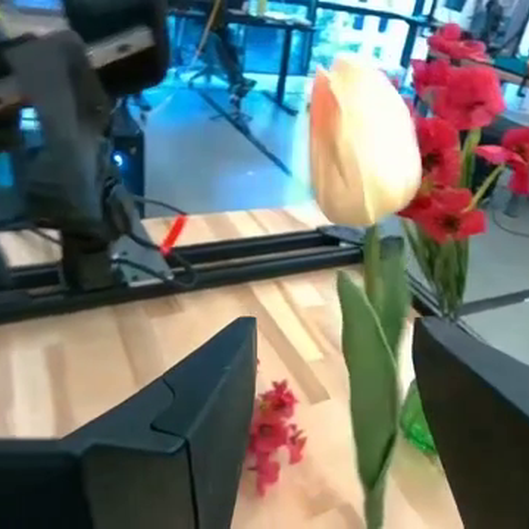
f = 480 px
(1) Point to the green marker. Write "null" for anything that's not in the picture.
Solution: null
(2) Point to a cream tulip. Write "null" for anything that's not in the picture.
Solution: [366, 140]
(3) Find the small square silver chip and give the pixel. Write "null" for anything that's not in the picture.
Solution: null
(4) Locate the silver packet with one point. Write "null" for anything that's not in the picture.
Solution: null
